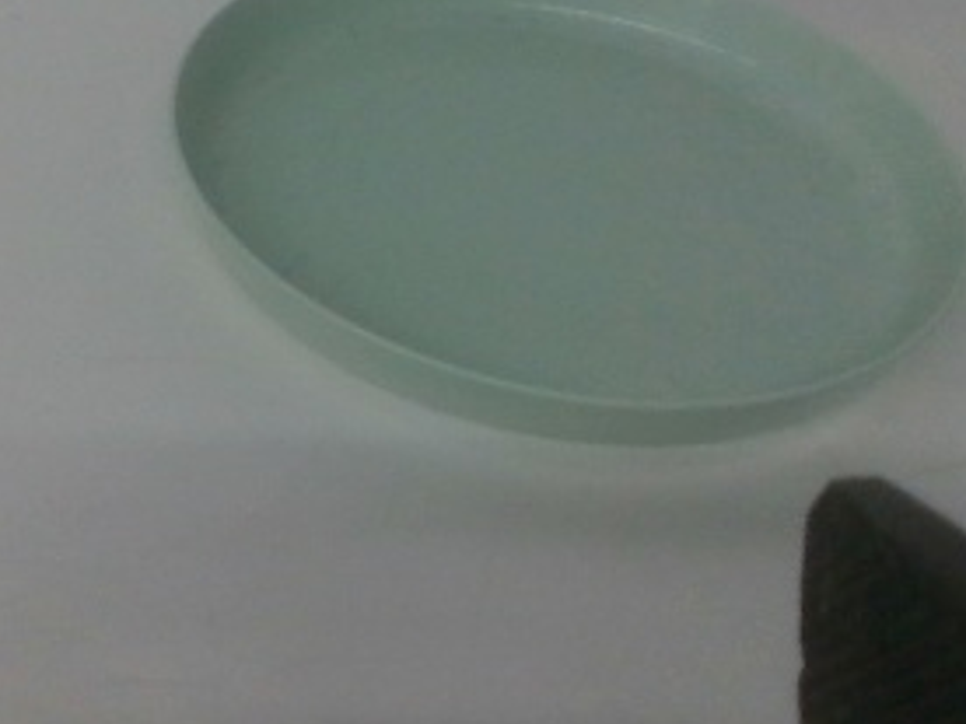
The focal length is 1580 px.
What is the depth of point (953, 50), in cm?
45.8
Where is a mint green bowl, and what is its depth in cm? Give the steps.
Pixel: (575, 194)
Edges: (176, 95), (950, 288)
Size in pixels = sqrt((950 - 176)^2 + (288 - 95)^2) = 798 px
Actual size ≈ 18.1 cm
Depth = focal length * actual size / size in pixels = 1580 * 18.1 / 798 = 35.8 cm
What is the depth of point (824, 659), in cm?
11.3
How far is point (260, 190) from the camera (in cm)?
36.7
